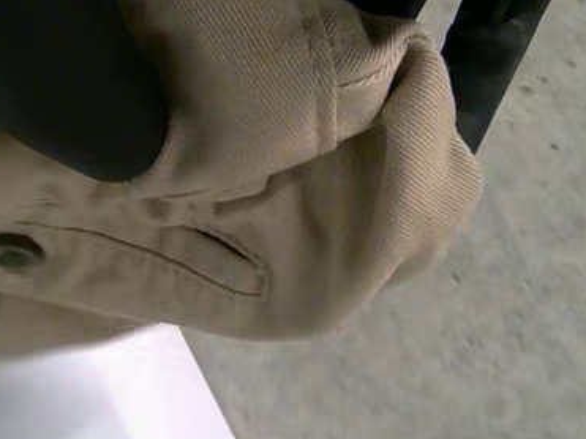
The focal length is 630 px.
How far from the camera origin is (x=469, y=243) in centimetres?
55.3

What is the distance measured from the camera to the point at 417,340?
567 millimetres

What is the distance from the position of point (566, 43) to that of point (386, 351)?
0.301m

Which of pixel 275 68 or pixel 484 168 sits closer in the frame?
pixel 275 68

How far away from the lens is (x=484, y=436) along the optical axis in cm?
56.8

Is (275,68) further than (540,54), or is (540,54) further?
(540,54)

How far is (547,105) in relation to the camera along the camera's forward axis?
21.06 inches

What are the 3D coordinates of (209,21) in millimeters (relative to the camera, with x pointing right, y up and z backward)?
(-12, 28, -86)

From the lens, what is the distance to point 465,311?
0.559 metres

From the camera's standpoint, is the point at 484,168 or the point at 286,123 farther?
the point at 484,168

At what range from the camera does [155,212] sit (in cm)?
11.7

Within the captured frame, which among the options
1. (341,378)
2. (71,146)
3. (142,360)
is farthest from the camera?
(341,378)

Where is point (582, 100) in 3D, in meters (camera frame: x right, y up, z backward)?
(0.236, 0.099, -0.532)

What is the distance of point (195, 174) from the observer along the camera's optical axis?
100 millimetres

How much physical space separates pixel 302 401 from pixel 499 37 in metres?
0.506

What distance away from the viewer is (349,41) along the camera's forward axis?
3.61 inches

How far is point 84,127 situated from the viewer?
83mm

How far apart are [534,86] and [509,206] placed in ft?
0.335

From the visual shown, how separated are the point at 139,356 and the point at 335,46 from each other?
1.423 feet

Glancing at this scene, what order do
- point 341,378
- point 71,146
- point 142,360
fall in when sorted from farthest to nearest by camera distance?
1. point 341,378
2. point 142,360
3. point 71,146

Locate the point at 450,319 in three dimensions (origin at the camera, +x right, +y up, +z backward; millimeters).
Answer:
(136, -87, -562)

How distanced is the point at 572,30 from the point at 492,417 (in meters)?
0.334

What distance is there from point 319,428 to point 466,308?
0.566 ft
